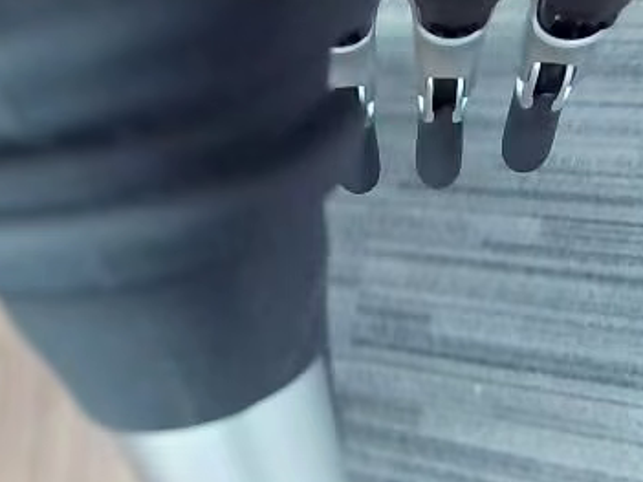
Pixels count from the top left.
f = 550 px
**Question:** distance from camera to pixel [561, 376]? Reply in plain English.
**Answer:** Estimated at 0.533 meters.

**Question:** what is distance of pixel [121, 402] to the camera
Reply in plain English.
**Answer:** 0.072 meters, roughly.

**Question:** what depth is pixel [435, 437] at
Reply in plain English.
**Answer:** Close to 0.572 meters.

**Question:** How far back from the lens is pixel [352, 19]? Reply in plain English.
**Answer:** It's roughly 0.060 meters from the lens.

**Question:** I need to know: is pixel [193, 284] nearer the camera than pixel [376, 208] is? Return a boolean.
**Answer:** true

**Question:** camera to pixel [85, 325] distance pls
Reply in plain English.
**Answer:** 0.065 meters from the camera.

